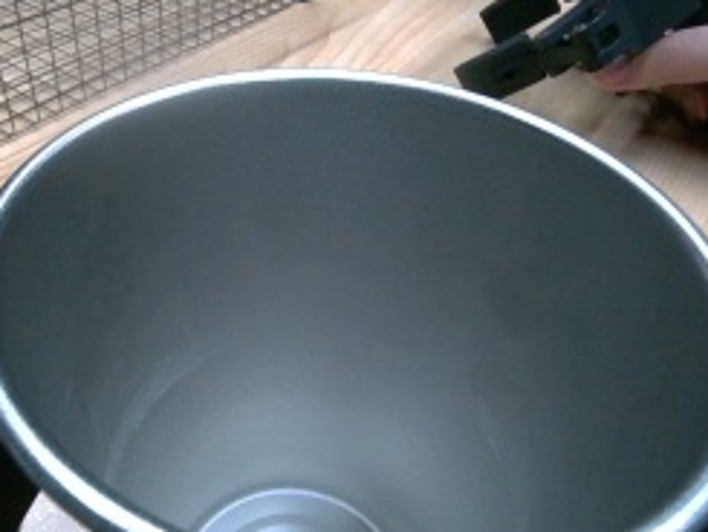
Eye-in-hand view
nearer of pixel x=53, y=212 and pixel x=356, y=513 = Pixel x=53, y=212.
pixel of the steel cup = x=362, y=342
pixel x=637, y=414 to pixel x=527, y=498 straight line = 1.0 in.
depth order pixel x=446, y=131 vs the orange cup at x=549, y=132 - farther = Orange cup not visible.
